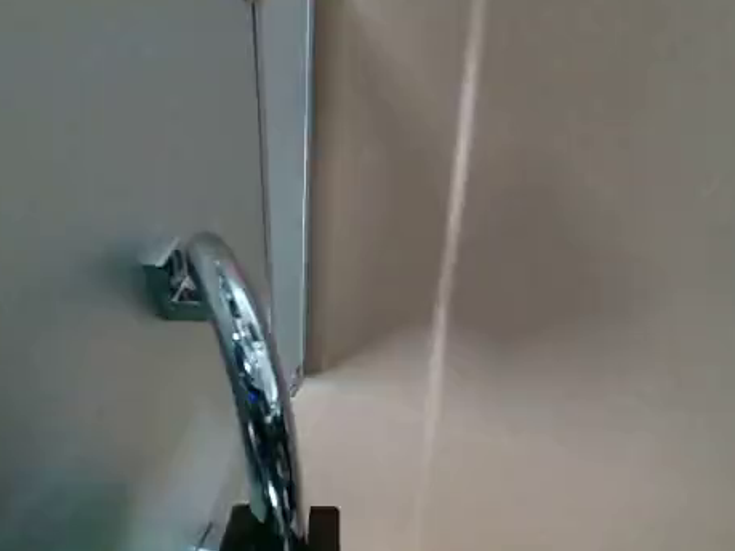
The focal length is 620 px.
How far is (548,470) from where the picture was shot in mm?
336

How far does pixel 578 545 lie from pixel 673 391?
0.115 m

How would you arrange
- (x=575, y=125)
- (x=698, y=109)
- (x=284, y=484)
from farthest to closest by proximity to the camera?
(x=575, y=125) → (x=698, y=109) → (x=284, y=484)

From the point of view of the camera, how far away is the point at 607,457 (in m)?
0.318

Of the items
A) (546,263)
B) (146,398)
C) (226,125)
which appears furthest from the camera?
(546,263)

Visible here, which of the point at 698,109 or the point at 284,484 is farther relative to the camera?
the point at 698,109

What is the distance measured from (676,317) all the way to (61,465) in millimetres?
251

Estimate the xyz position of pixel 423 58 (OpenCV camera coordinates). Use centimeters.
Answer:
(2.4, -9.6, 28.4)

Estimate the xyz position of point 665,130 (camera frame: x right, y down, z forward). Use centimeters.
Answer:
(11.6, -5.6, 25.4)

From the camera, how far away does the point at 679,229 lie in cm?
26.5

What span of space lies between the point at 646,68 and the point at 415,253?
129mm

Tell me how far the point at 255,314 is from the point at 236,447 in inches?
4.32

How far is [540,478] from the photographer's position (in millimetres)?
340

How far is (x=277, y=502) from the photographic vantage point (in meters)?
0.126

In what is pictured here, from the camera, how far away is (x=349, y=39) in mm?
295

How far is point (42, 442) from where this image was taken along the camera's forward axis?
0.129 meters

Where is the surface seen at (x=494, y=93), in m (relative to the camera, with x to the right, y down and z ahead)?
(0.054, -0.078, 0.276)

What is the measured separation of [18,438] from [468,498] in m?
0.298

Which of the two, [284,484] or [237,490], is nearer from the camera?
[284,484]

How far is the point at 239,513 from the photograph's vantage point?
5.52 inches

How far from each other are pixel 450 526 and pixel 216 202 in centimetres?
27.3

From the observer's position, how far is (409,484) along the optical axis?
1.262ft

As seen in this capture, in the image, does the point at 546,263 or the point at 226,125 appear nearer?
the point at 226,125
